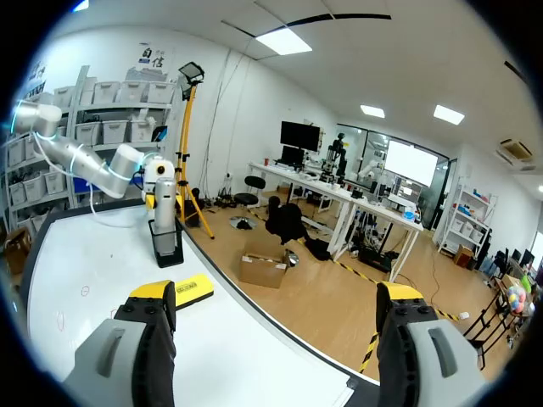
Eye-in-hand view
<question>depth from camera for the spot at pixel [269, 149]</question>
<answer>About 3.50 m from the camera.</answer>
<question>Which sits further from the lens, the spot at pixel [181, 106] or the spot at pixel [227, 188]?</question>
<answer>The spot at pixel [227, 188] is further away.</answer>
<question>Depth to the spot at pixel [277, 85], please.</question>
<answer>Approximately 2.99 m.</answer>
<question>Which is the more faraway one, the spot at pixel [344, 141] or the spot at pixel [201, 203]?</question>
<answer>The spot at pixel [344, 141] is deeper.</answer>
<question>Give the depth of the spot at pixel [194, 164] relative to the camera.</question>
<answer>I'd say 2.45 m.</answer>
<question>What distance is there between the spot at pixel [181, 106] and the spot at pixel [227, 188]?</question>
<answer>Just about 1.63 m.</answer>
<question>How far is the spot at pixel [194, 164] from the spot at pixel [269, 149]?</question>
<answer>About 1.61 m apart.</answer>
